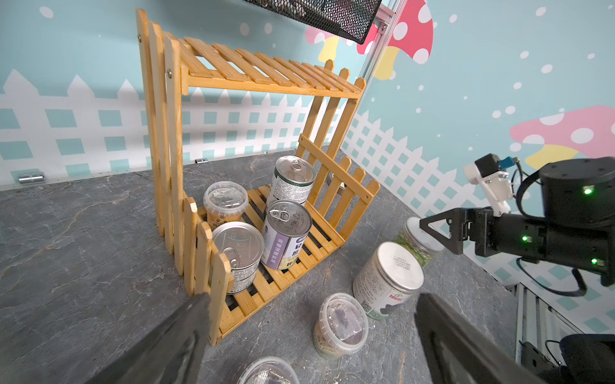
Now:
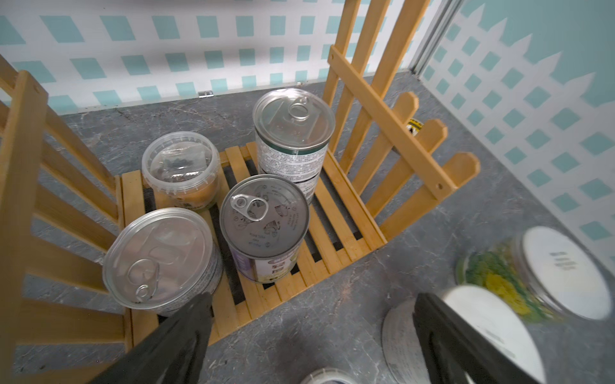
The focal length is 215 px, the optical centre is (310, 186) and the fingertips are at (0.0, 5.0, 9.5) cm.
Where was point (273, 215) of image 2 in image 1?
[293, 218]
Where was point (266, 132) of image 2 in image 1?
[285, 176]
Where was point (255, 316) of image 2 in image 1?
[282, 287]
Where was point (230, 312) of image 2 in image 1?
[267, 288]
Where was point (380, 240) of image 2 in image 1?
[341, 240]
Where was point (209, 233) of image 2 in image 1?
[258, 232]
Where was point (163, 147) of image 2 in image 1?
[211, 190]
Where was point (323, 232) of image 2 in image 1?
[309, 240]
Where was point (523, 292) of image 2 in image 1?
[412, 247]
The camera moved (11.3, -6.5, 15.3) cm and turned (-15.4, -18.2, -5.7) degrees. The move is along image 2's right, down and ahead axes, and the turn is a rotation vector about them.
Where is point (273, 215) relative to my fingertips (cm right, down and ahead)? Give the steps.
Match in image 1: (293, 218)
Lens distortion: small
With the camera's turn undone = (293, 218) rotated by (15.4, 18.2, 5.7) degrees = (362, 161)
Parallax in x = 362 − 273 = 89 px
Pixels from centre = 362 − 310 = 52 px
Depth = (focal length × move right − pixels from centre × move ahead) ÷ parallax = (215 × 11.3 − 52 × 15.3) ÷ 89 = (2429.5 − 795.6) ÷ 89 = 1633.9 ÷ 89 = 18.4 cm
Right of the camera ≈ -3.2 cm
Down from the camera ≈ 2.3 cm
Offset = (right, down, depth) − fingertips = (-3.2, 2.3, 18.4) − (0.0, 5.0, 9.5) = (-3.2, -2.7, 8.9) cm
Between the fingers? no
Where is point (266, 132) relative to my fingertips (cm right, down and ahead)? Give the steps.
Match in image 1: (285, 176)
Lens distortion: small
With the camera's turn undone = (285, 176) rotated by (15.4, 18.2, 5.7) degrees = (359, 116)
Parallax in x = 359 − 266 = 93 px
Pixels from centre = 359 − 310 = 49 px
Depth = (focal length × move right − pixels from centre × move ahead) ÷ parallax = (215 × 11.3 − 49 × 15.3) ÷ 93 = (2429.5 − 749.7) ÷ 93 = 1679.8 ÷ 93 = 18.1 cm
Right of the camera ≈ -3.7 cm
Down from the camera ≈ -4.3 cm
Offset = (right, down, depth) − fingertips = (-3.7, -4.3, 18.1) − (0.0, 5.0, 9.5) = (-3.7, -9.3, 8.6) cm
Between the fingers? no
